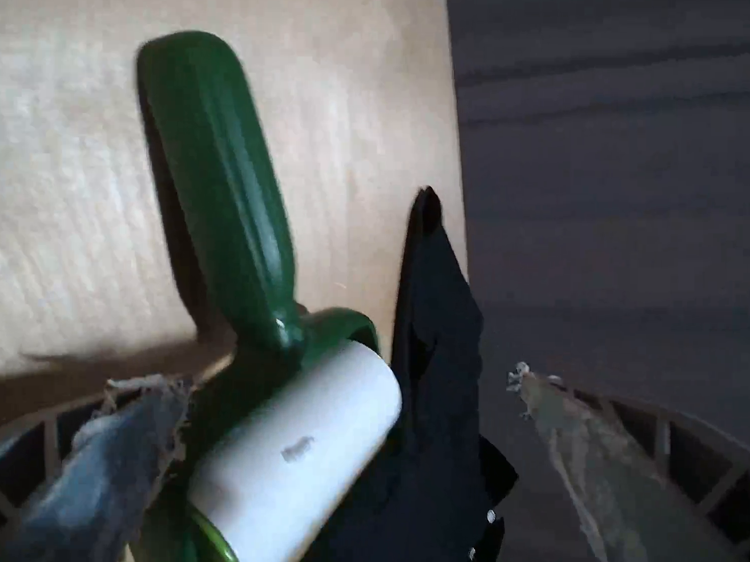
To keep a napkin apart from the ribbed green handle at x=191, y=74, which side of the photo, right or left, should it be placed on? right
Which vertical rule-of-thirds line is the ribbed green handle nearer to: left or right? left
